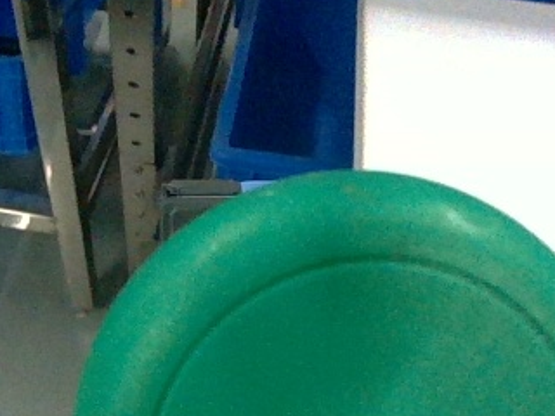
Operator: The spot at <375, 125> is how far from the camera, in cm? Just the number.
Robot: 44.5
Operator: How far does the camera sit from the spot at <358, 359>, in cm? Just the number.
Robot: 7.3
Operator: the depth at the spot at <358, 415>, in cm? Just the number.
Robot: 7.4
